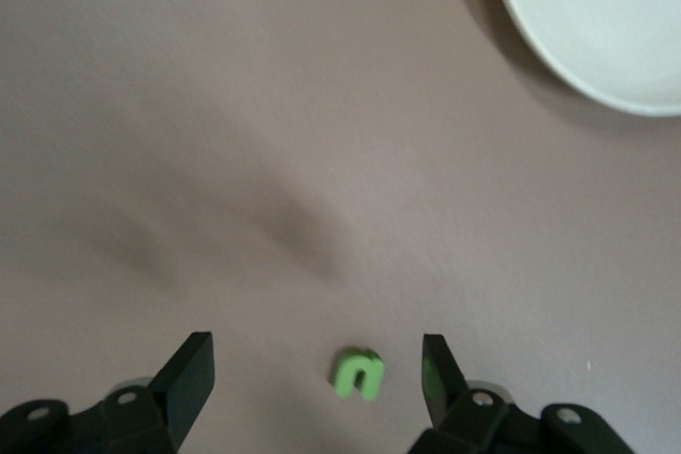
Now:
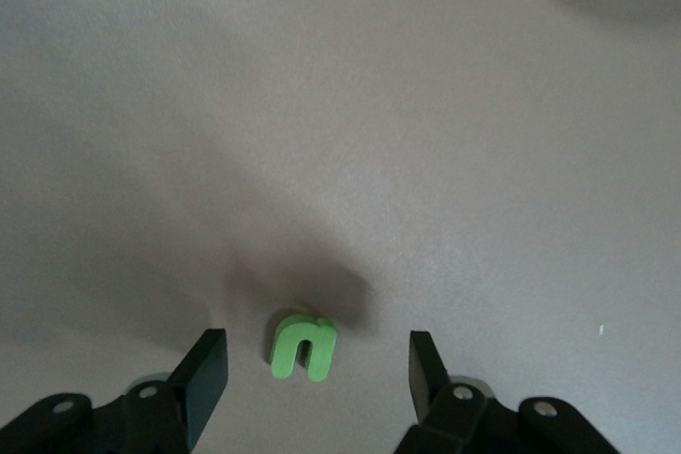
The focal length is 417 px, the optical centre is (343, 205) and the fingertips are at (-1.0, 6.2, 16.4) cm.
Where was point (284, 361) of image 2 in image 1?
[345, 385]
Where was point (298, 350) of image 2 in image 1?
[355, 377]
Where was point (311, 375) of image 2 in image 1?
[365, 395]
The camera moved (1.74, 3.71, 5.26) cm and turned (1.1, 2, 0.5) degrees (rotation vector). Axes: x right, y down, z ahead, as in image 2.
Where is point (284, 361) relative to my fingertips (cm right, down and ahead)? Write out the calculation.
Match in image 1: (345, 385)
Lens distortion: small
Without the rotation = (345, 385) rotated by (-1.1, -2, -0.5) degrees = (332, 395)
Disparity in x = 332 - 284 = 48 px
Pixels from centre = 332 - 343 = -11 px
Depth = (focal length * move right - pixels from centre * move ahead) / disparity = (417 * 1.74 - (-11) * 5.26) / 48 = (725.58 - (-57.86)) / 48 = 783.44 / 48 = 16.3 cm
Right of the camera = (x - centre x) * depth / focal length = (284 - 343) * 16.3 / 417 = -2.3 cm
Down from the camera = (y - centre y) * depth / focal length = (361 - 205) * 16.3 / 417 = 6.1 cm
From the fingertips = (right, down, depth) - fingertips = (-2.3, 6.1, 16.3) - (-1.0, 6.2, 16.4) = (-1.3, -0.1, -0.1) cm
Is that point where the fingertips would close? yes
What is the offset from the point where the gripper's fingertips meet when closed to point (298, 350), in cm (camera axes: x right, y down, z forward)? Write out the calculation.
Match in image 1: (355, 377)
Lens distortion: small
Without the rotation = (355, 377) rotated by (-1.1, -2, -0.5) degrees = (342, 386)
Disparity in x = 342 - 298 = 44 px
Pixels from centre = 342 - 343 = -1 px
Depth = (focal length * move right - pixels from centre * move ahead) / disparity = (417 * 1.74 - (-1) * 5.26) / 44 = (725.58 - (-5.26)) / 44 = 730.84 / 44 = 16.6 cm
Right of the camera = (x - centre x) * depth / focal length = (298 - 343) * 16.6 / 417 = -1.8 cm
Down from the camera = (y - centre y) * depth / focal length = (350 - 205) * 16.6 / 417 = 5.8 cm
From the fingertips = (right, down, depth) - fingertips = (-1.8, 5.8, 16.6) - (-1.0, 6.2, 16.4) = (-0.8, -0.4, 0.2) cm
Is that point where the fingertips would close? yes
